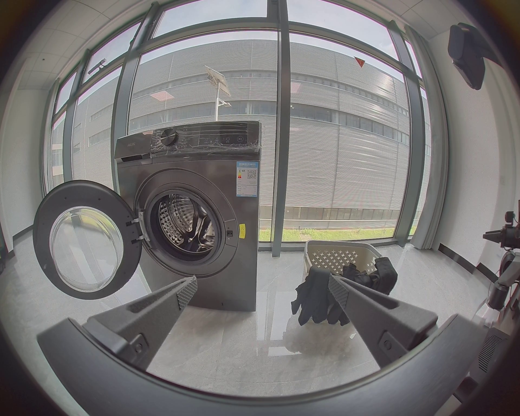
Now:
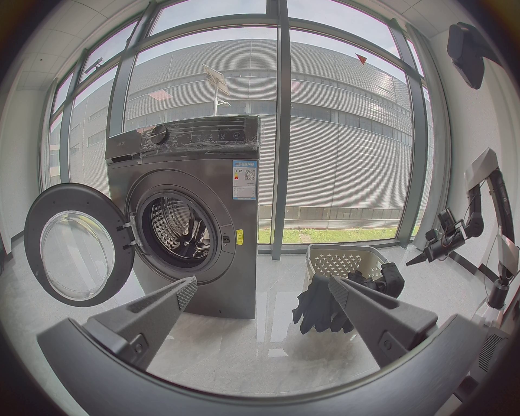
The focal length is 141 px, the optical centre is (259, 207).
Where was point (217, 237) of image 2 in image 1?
[221, 231]
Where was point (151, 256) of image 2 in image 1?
[158, 250]
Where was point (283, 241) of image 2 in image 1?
[283, 240]
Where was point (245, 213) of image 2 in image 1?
[247, 209]
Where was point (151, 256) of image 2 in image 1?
[157, 250]
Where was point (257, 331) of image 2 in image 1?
[258, 323]
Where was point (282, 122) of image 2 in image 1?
[282, 123]
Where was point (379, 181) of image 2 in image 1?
[376, 181]
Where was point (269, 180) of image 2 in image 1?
[269, 181]
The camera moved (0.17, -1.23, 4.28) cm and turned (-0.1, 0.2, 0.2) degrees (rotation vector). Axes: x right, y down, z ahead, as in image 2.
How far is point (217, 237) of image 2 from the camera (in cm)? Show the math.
Match in image 1: (221, 231)
Lens distortion: small
With the camera's turn undone = (221, 231) rotated by (0.1, -0.2, -0.2) degrees = (221, 231)
Disparity in y = 231 - 237 = -6 px, too small to triangulate
Estimated depth: about 44.8 cm
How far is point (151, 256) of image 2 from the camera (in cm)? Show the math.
Match in image 1: (157, 250)
Lens distortion: too large to triangulate
Estimated depth: about 47.5 cm
